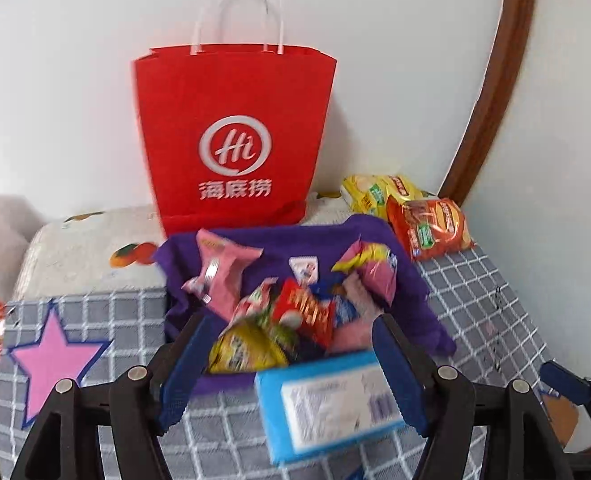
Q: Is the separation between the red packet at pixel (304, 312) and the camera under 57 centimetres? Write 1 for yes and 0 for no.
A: 1
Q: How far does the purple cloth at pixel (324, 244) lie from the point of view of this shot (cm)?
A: 41.7
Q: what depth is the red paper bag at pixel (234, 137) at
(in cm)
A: 30.3
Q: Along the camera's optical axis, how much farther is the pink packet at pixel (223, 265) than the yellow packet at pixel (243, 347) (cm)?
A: 5.3
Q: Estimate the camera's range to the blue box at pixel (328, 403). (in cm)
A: 21.3
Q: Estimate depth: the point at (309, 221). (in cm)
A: 47.8
